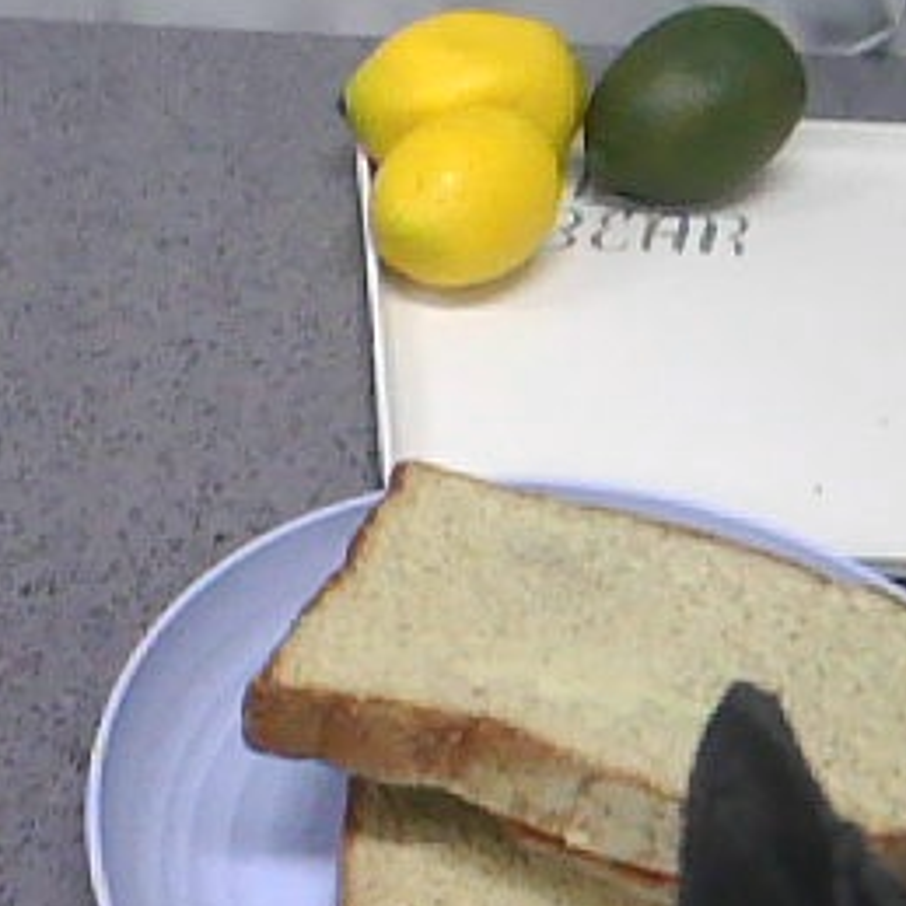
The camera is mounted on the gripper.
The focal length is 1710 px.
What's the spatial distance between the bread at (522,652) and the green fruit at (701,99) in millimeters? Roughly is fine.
306 mm
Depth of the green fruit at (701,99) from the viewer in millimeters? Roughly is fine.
603 mm
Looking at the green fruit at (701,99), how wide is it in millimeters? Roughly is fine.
79 mm
